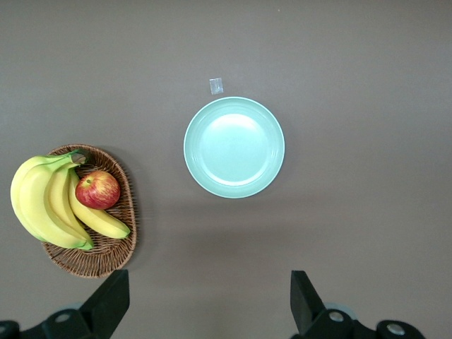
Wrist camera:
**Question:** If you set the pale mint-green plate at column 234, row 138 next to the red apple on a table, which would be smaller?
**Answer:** red apple

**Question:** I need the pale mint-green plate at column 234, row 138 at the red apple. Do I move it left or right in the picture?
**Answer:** left

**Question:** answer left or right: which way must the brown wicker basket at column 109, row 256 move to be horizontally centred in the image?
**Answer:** right

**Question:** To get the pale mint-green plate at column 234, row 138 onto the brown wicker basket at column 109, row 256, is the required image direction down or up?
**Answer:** down

